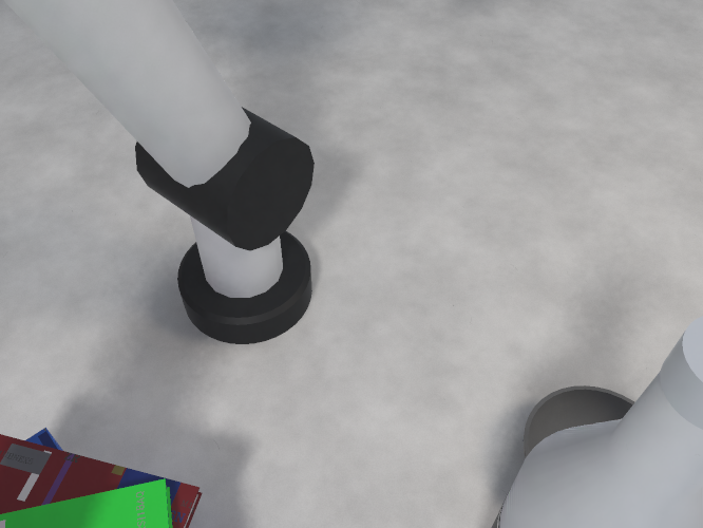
Q1. Camera-to-pixel (238, 166) range (cm)?
A1. 41.7

Q2. Need to know the nearer one: pixel (330, 202) or pixel (303, 314).
A2. pixel (303, 314)

Q3. Distance of pixel (321, 340) from the lens (cm)?
A3. 54.9

Q4. Depth to pixel (481, 296), please. (in cm)
A4. 58.0

Q5. I'd like the distance from the camera to pixel (266, 258). (in cm)
A5. 51.2

Q6. Guess how far pixel (314, 384) is from the lens. (in cm)
A6. 52.2

